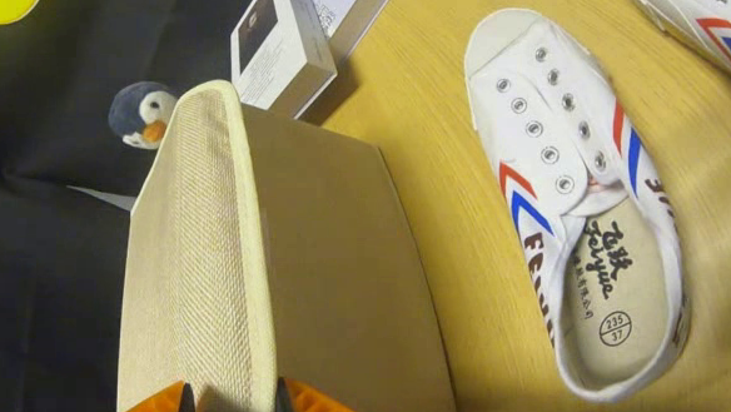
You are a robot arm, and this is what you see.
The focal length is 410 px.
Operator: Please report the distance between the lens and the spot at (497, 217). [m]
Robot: 0.255 meters
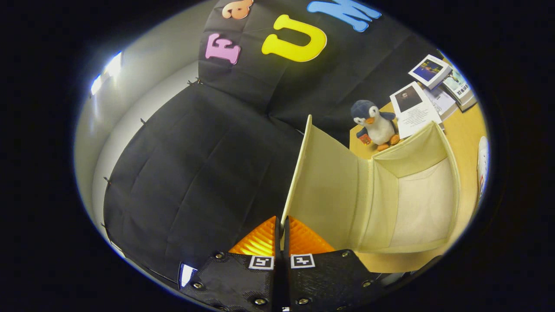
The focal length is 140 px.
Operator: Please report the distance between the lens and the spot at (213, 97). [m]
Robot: 0.920 meters
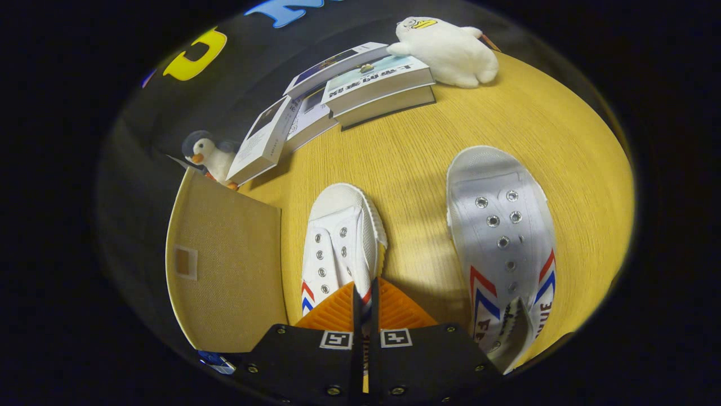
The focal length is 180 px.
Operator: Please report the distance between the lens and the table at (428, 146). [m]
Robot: 0.196 meters
